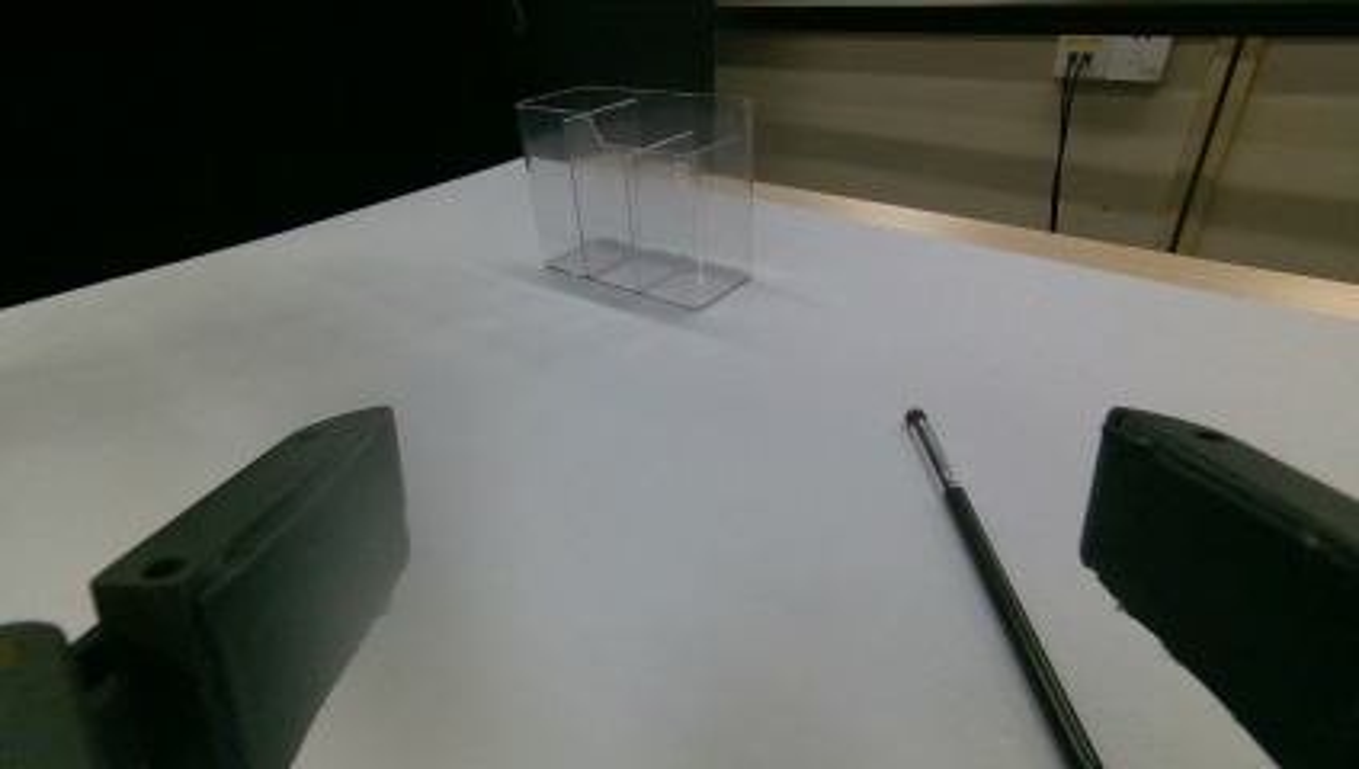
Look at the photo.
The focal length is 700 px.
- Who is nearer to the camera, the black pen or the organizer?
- Looks like the black pen.
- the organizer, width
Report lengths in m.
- 0.131 m wide.
